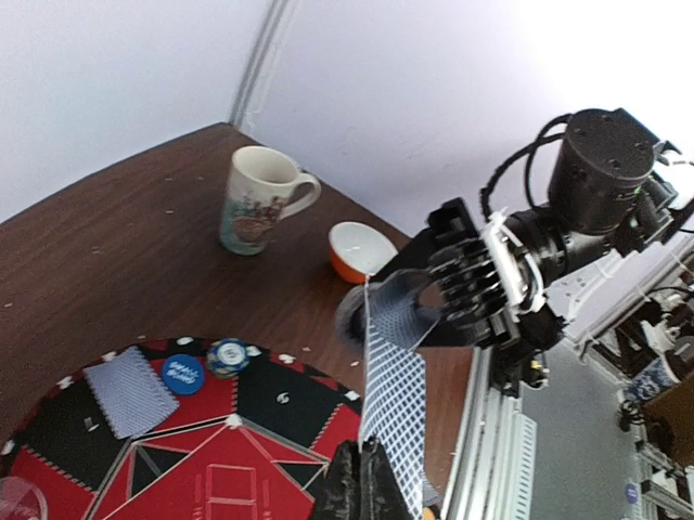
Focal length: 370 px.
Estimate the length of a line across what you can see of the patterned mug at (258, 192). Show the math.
Actual span ≈ 14.9 cm
Edge pixels: (219, 232), (292, 159)
Span in the image = √((292 − 219)² + (232 − 159)²) = 103 px
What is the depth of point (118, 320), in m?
0.358
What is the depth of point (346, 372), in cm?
46.2
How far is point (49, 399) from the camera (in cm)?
25.8
